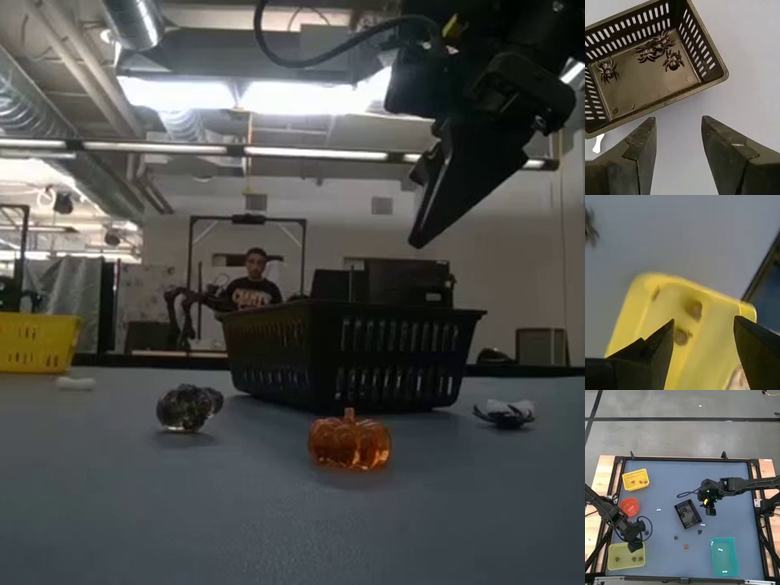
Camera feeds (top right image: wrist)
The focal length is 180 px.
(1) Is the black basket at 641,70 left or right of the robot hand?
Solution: left
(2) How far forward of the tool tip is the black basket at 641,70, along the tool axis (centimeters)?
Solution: 13.4
